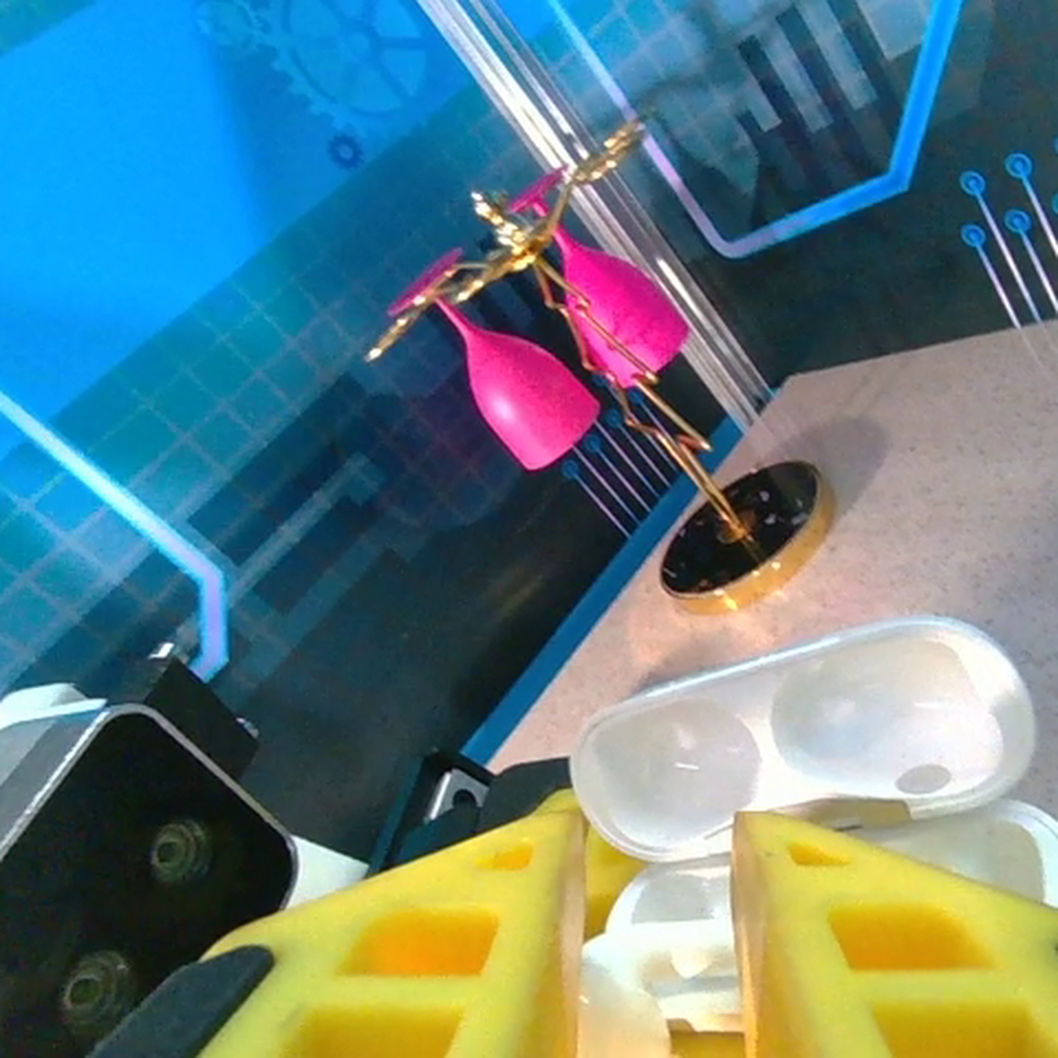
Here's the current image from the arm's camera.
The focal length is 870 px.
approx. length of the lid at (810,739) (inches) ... 2.3
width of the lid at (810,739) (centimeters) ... 1.9
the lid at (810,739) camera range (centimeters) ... 10.1
